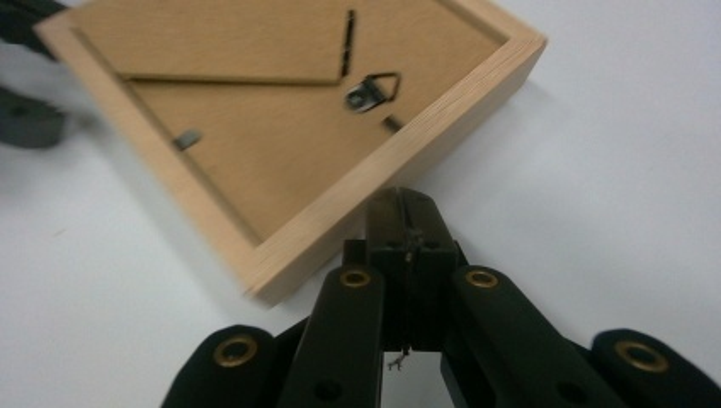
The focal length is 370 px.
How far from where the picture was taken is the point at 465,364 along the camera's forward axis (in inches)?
2.63

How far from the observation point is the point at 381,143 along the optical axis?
10.9 centimetres

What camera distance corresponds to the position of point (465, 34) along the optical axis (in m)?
0.12

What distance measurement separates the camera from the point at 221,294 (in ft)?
0.38

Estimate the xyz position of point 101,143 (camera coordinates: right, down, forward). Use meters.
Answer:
(-0.099, -0.023, 0.140)

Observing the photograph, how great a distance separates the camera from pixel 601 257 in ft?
0.39

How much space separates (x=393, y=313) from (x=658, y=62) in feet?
0.53

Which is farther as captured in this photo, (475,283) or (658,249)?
(658,249)

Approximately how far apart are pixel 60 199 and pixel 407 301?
0.430 feet

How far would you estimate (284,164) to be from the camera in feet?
0.36

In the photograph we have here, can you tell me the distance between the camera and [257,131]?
11.4cm

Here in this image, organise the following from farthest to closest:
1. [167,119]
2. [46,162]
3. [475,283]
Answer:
1. [46,162]
2. [167,119]
3. [475,283]

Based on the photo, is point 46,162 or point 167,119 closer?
point 167,119

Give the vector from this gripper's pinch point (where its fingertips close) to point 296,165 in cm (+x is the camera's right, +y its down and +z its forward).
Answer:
(-2.7, -1.8, -0.3)

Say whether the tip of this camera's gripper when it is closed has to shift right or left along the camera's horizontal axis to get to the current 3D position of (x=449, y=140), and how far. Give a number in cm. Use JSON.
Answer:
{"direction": "right", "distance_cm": 2.0}

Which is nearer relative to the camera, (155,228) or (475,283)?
(475,283)

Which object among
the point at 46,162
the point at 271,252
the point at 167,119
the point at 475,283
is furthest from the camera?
the point at 46,162

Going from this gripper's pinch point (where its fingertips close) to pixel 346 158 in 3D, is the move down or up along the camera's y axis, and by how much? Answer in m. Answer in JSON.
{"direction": "up", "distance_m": 0.020}

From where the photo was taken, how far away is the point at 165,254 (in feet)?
0.40

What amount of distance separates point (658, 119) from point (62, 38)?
0.709 ft

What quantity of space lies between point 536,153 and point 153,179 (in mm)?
140

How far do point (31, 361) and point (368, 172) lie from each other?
0.376 ft

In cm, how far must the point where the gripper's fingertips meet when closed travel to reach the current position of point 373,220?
3.0

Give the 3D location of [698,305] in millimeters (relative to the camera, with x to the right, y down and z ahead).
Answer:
(103, 31, 112)

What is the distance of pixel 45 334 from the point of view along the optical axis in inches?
4.43

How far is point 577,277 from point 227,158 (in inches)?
4.52

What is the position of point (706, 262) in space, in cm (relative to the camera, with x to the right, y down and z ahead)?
(11.1, 1.9, 11.8)
